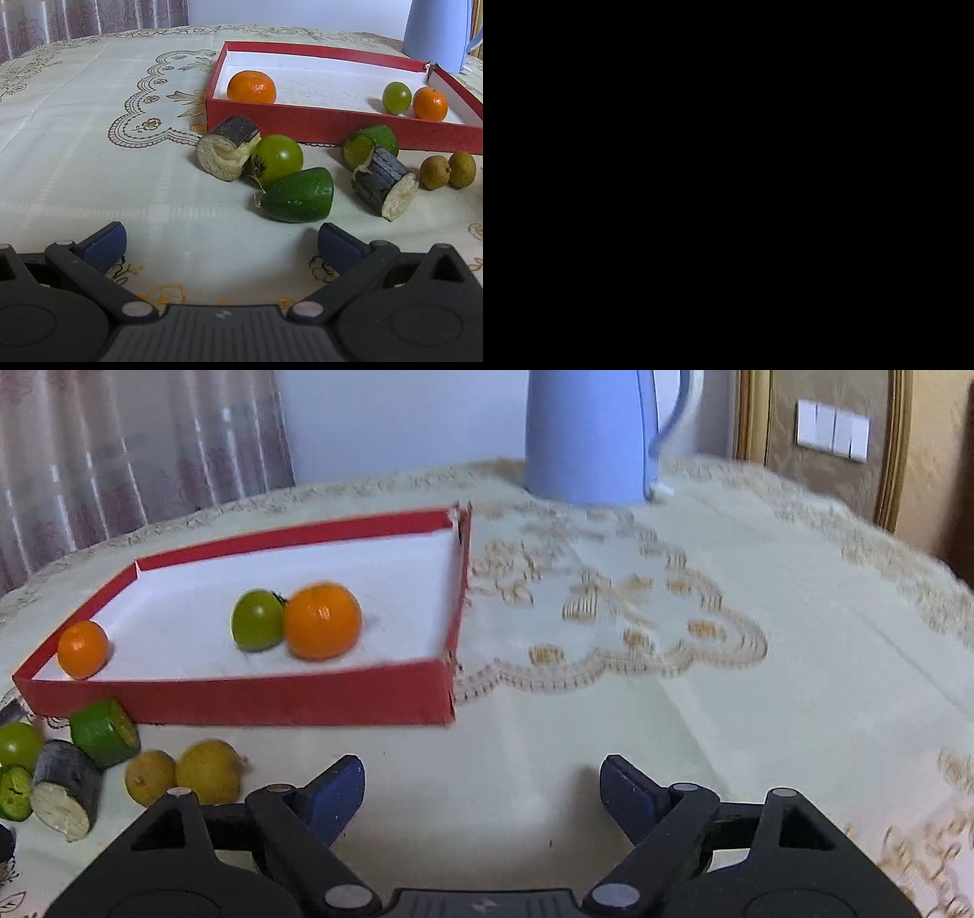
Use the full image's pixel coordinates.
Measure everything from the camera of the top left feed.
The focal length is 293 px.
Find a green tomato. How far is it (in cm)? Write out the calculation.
Location: (278, 157)
Opposite edges: (244, 170), (299, 146)
Size in the image = √((299 - 244)² + (170 - 146)²) = 60 px
True size ≈ 3.7 cm
Distance from the camera = focal length · true size / size in the image = 293 · 3.7 / 60 = 18.1 cm
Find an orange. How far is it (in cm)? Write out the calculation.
Location: (252, 86)
Opposite edges: (227, 85), (275, 88)
Size in the image = √((275 - 227)² + (88 - 85)²) = 48 px
True size ≈ 4.2 cm
Distance from the camera = focal length · true size / size in the image = 293 · 4.2 / 48 = 25.6 cm
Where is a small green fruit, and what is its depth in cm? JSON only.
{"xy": [396, 97], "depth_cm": 25.1}
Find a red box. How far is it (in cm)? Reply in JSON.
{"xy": [348, 130], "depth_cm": 20.9}
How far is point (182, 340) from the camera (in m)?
0.050
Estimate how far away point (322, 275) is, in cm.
12.7
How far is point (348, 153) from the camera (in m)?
0.193
